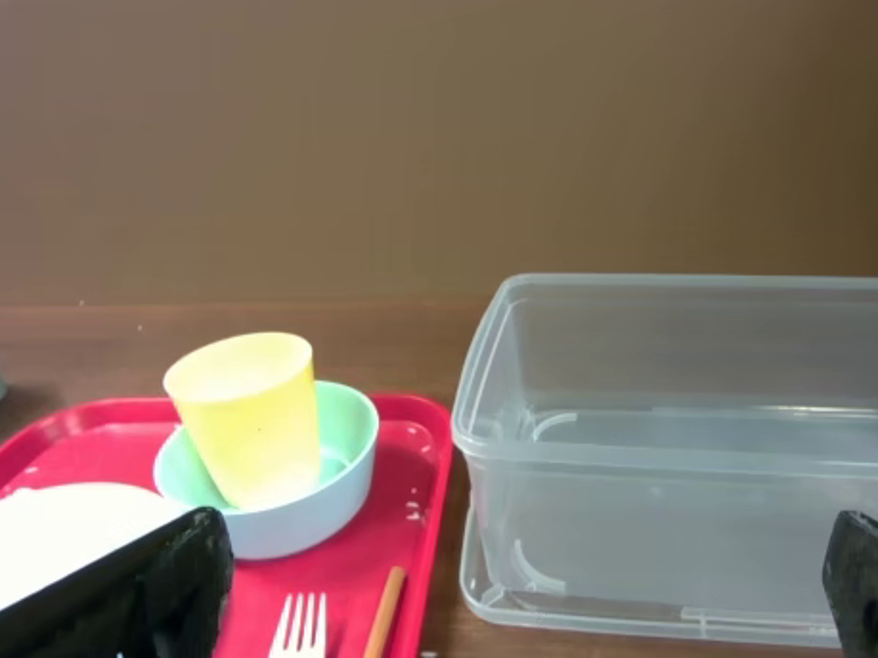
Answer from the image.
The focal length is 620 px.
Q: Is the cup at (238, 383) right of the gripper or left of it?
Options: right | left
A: left
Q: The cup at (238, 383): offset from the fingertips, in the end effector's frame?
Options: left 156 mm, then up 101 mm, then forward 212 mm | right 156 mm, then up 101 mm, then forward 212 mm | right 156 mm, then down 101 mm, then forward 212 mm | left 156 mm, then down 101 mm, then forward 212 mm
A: left 156 mm, then down 101 mm, then forward 212 mm
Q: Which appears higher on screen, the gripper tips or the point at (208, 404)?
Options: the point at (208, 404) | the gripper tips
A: the point at (208, 404)
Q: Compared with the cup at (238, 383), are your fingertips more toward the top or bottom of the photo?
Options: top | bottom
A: bottom
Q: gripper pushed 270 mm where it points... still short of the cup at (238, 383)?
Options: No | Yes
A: No
